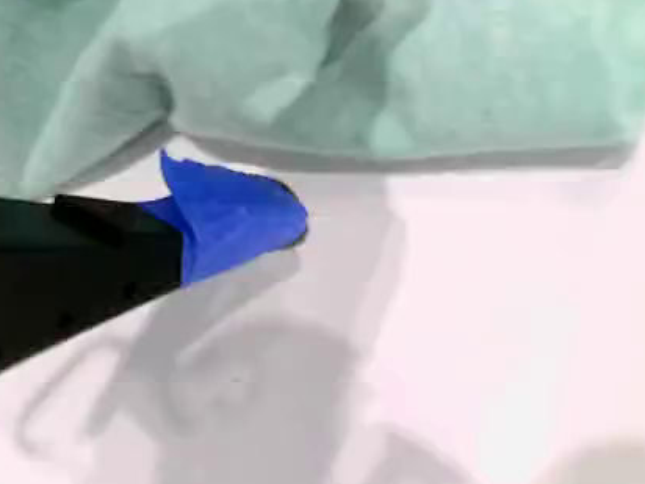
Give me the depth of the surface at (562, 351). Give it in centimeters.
13.1cm
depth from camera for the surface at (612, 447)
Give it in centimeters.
12.4cm
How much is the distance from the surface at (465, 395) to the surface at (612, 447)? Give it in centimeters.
2.9cm
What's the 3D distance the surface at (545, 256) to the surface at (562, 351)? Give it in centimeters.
2.1cm
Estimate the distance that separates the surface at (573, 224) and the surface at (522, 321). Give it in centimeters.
2.4cm
